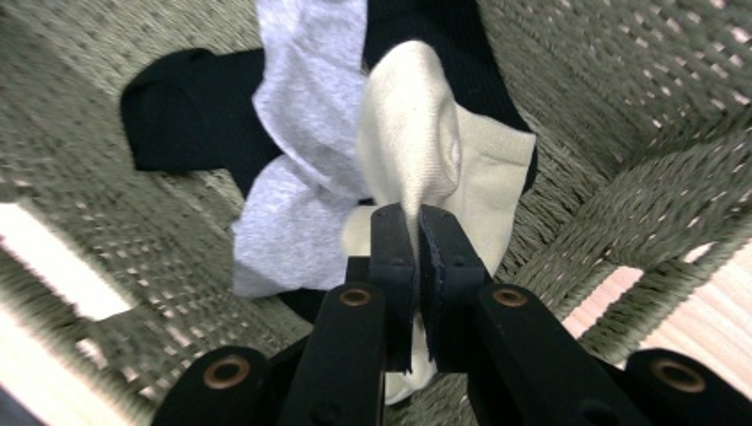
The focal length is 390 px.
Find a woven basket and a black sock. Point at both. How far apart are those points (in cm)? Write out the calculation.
Woven basket: pixel (628, 71), depth: about 19.5 cm
Black sock: pixel (194, 128), depth: about 23.5 cm
Offset in the image plane: about 24.1 cm
Depth offset = 23.5 - 19.5 = 4.0 cm
Straight-line distance = sqrt(offset in the image plane^2 + depth offset^2) = sqrt(24.1^2 + 4.0^2) = 24.4 cm
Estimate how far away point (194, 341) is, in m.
0.19
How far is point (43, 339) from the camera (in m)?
0.14
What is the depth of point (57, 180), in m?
0.23
